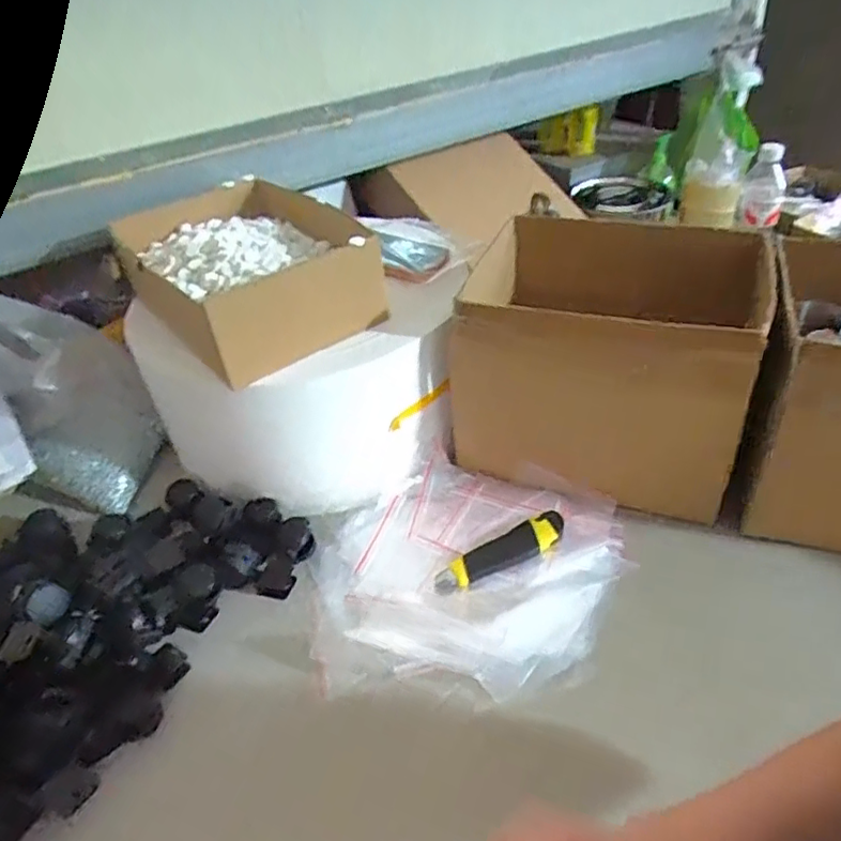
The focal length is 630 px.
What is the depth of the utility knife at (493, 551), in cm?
67.1
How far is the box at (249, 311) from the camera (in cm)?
74.8
